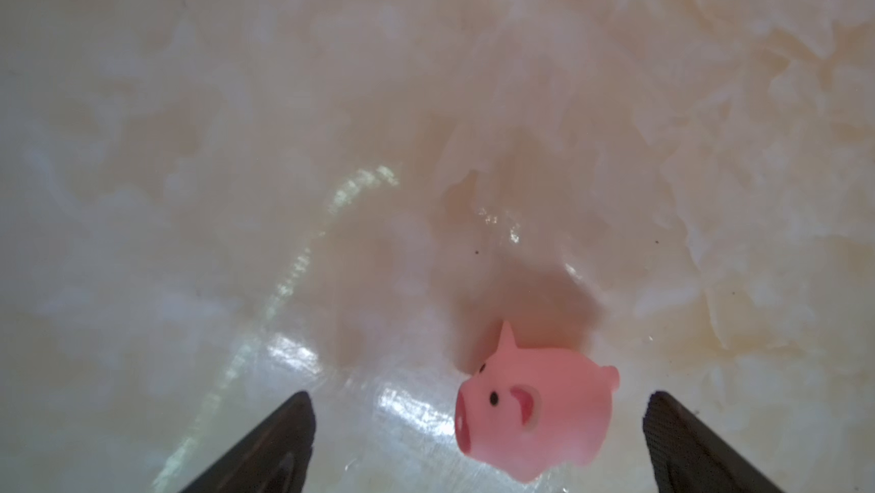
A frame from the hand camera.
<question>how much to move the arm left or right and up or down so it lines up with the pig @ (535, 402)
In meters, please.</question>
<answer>Move 0.015 metres right and 0.006 metres up to align with the pig @ (535, 402).</answer>
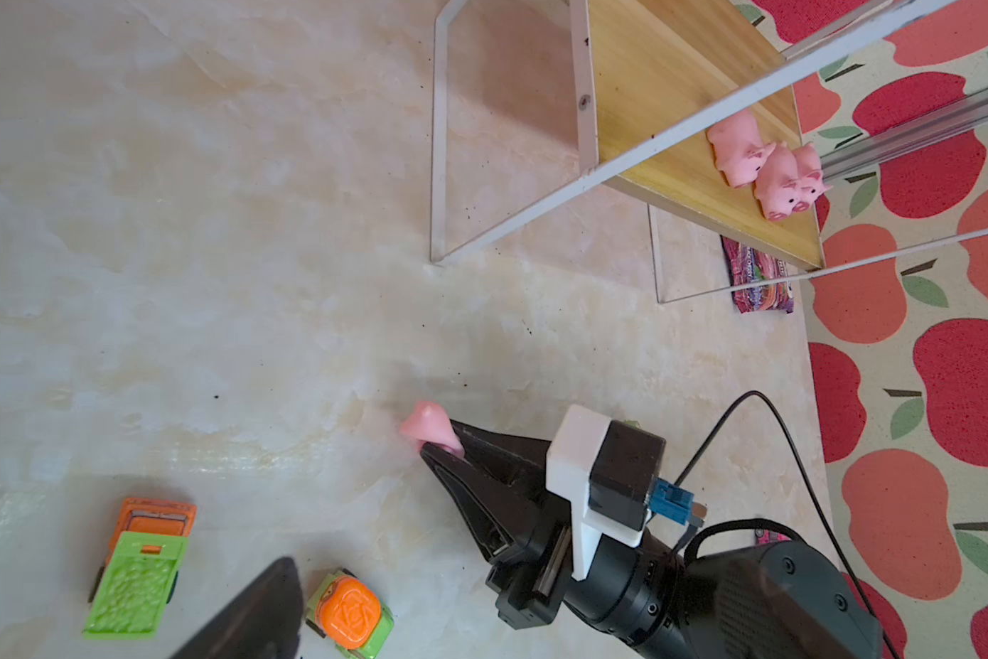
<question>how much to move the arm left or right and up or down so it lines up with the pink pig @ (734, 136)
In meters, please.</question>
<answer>Move 0.146 metres right and 0.041 metres up to align with the pink pig @ (734, 136).</answer>
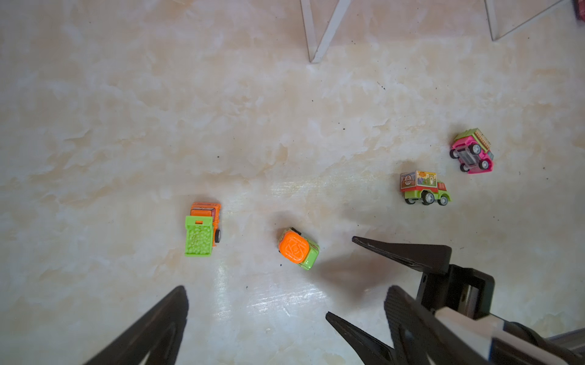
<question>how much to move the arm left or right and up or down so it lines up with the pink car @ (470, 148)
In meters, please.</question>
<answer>Move 0.233 metres right and 0.003 metres up to align with the pink car @ (470, 148).</answer>
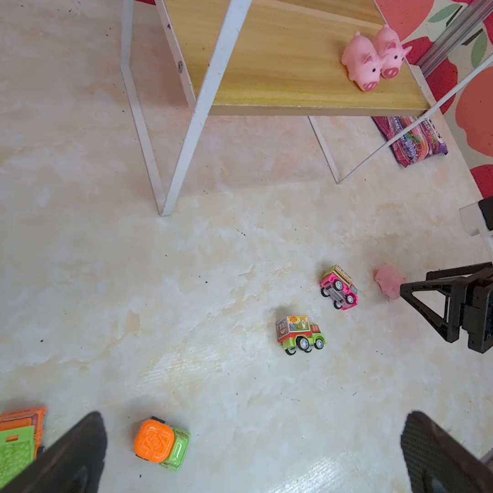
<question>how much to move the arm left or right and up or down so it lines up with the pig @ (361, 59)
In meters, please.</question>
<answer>Move 0.105 metres right and 0.108 metres up to align with the pig @ (361, 59).</answer>
